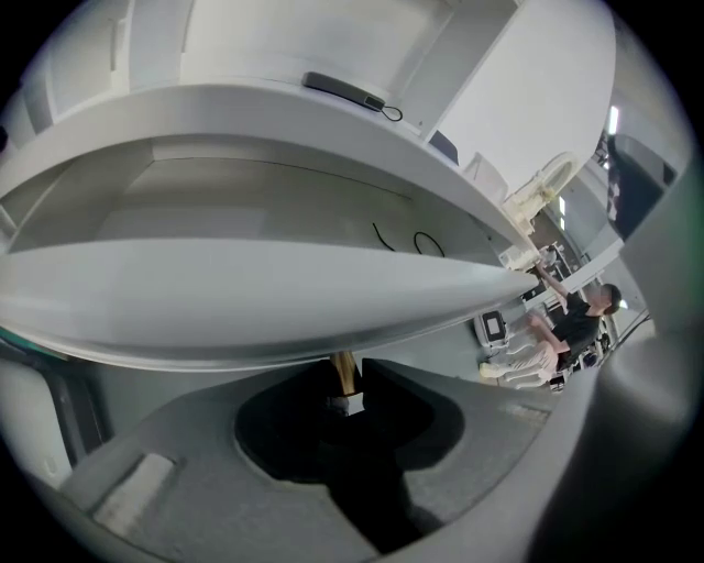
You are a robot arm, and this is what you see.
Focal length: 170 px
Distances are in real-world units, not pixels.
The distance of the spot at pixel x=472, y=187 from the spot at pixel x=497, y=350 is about 160.7 cm.
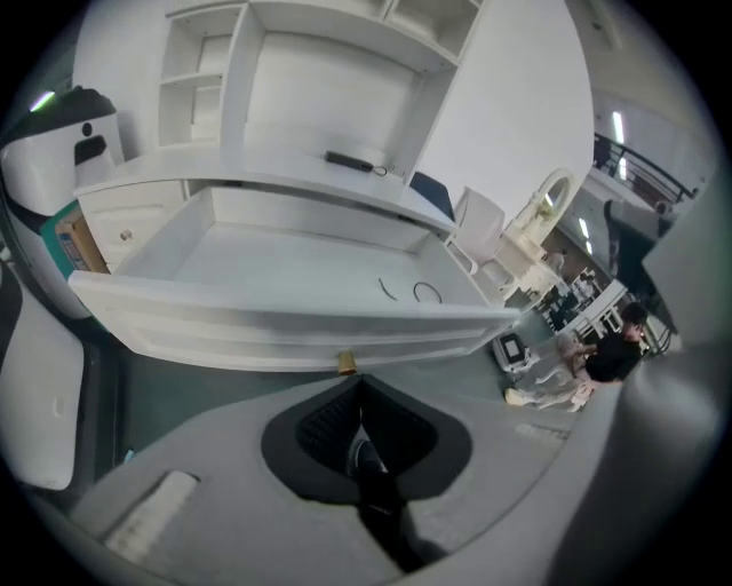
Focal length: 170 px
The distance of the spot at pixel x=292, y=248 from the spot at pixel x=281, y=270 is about 6.7 cm.
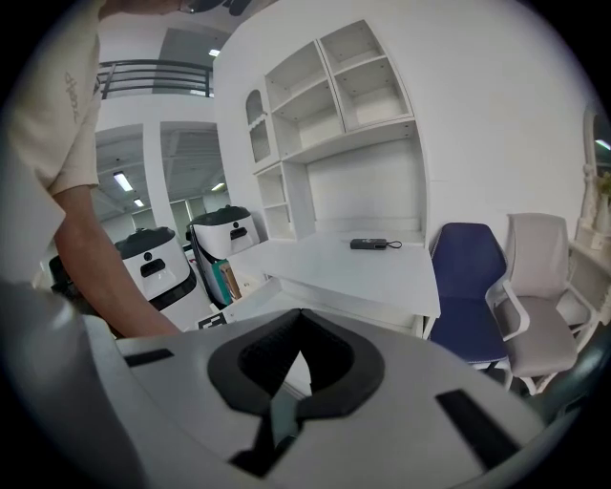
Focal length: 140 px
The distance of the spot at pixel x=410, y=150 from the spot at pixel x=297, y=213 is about 74.1 cm.
